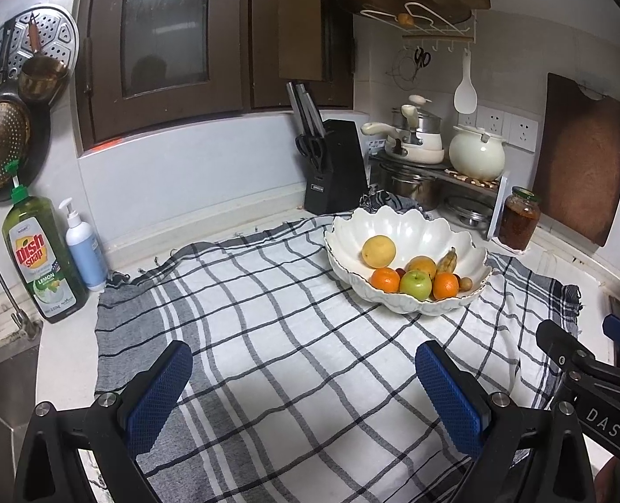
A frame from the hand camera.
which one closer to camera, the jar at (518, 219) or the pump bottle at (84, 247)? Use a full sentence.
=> Depth-wise, of the jar at (518, 219) and the pump bottle at (84, 247), the nearer is the pump bottle.
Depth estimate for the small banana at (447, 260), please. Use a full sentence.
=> The camera is separated from the small banana at (447, 260) by 0.429 meters.
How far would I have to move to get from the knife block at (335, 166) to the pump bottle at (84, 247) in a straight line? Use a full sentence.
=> Taking depth into account, the knife block at (335, 166) and the pump bottle at (84, 247) are 0.553 meters apart.
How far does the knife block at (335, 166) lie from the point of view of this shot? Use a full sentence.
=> Looking through the camera, the knife block at (335, 166) is about 0.604 meters away.
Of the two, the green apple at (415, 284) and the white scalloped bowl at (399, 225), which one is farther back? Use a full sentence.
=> Of the green apple at (415, 284) and the white scalloped bowl at (399, 225), the camera is farther from the white scalloped bowl.
